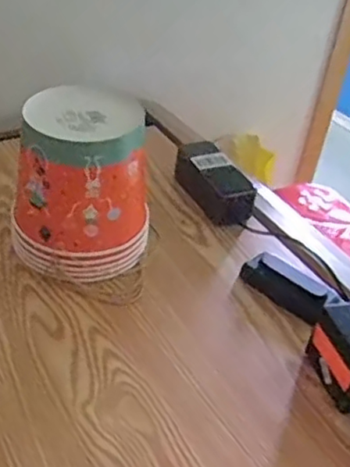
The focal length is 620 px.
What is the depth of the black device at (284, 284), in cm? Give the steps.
Edges: (243, 263), (322, 311)
Physical size ≈ 10.1 cm
Apparent size = √((322 - 243)² + (311 - 263)²) = 92 px
Distance = focal length × physical size / apparent size = 620 × 10.1 / 92 = 68.1 cm
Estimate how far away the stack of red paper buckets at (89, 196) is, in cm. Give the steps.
Edges: (80, 86), (80, 284)
Physical size ≈ 22.3 cm
Apparent size = 284 - 86 = 198 px
Distance = focal length × physical size / apparent size = 620 × 22.3 / 198 = 69.8 cm
